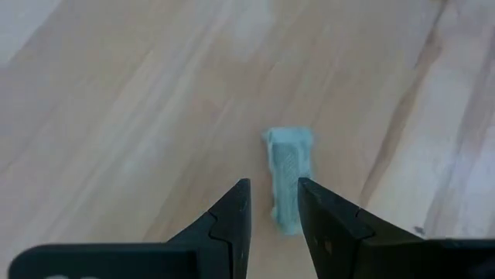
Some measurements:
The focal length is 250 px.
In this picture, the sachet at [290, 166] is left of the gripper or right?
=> right
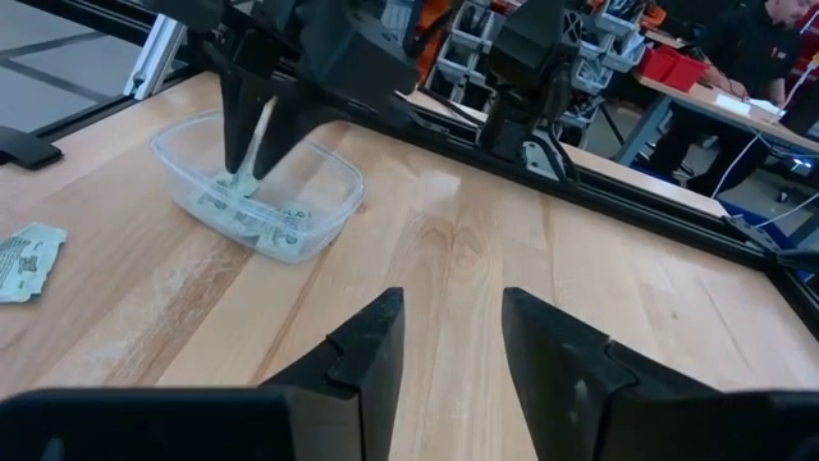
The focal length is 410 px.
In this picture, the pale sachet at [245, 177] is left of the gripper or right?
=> left
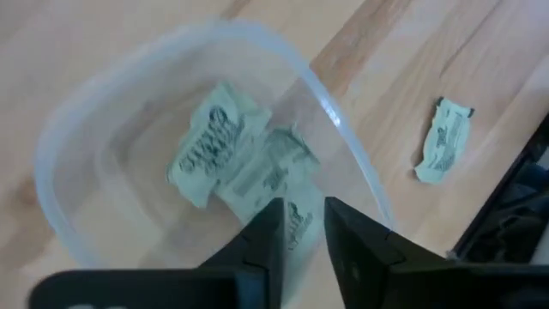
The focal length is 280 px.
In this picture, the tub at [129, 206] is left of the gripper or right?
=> left
